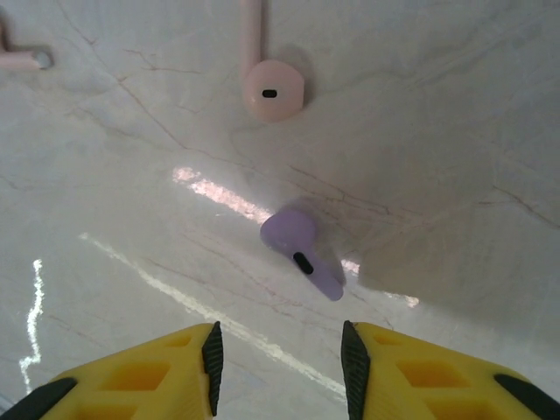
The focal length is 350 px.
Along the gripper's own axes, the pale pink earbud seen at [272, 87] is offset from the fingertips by 2 mm to the left, 62 mm up and 22 mm forward.
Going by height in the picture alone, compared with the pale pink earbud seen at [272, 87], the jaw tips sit lower.
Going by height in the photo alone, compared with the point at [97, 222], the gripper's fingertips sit lower.
